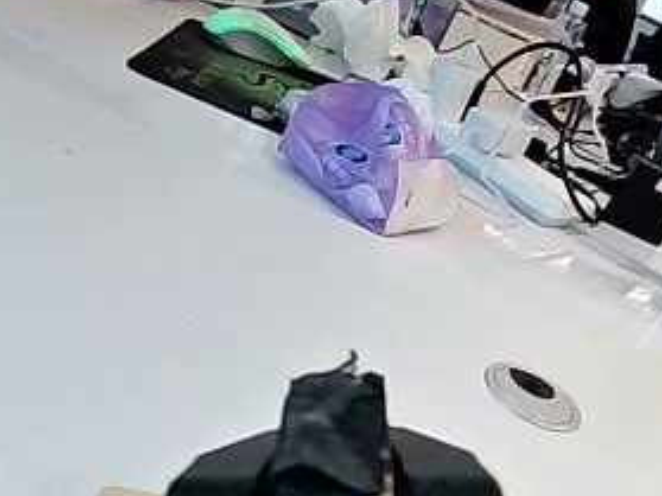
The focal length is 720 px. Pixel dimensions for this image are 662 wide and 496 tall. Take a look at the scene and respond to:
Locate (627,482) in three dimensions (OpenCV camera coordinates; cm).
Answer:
(15.5, 12.1, 35.8)

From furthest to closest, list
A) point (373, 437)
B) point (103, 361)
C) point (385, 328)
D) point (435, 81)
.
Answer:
point (435, 81)
point (385, 328)
point (103, 361)
point (373, 437)

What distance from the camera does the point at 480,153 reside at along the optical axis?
31.12 inches

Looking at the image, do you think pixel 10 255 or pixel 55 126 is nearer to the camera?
pixel 10 255

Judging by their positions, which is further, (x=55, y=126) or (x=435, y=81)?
(x=435, y=81)

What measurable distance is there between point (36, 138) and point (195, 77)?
0.27m

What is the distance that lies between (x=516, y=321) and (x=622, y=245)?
1.192 ft

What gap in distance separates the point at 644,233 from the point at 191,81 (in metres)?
0.54

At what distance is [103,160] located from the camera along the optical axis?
452mm

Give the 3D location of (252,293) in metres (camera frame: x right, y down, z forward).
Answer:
(-0.041, 0.024, 0.381)

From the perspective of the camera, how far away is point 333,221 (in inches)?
20.34

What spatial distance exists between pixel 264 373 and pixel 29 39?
1.322 feet

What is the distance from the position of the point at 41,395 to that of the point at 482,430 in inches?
8.17

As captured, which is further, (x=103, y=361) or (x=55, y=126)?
(x=55, y=126)

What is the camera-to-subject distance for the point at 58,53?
23.41 inches

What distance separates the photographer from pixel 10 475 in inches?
8.42

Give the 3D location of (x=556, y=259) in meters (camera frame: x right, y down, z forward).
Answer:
(0.202, 0.012, 0.656)

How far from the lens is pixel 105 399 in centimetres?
26.3

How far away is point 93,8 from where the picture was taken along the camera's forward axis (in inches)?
30.50

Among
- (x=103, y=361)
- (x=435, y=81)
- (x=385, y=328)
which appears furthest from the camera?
(x=435, y=81)

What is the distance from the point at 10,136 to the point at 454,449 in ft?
1.35

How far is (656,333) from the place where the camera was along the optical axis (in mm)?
580

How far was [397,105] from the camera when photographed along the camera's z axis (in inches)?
22.06
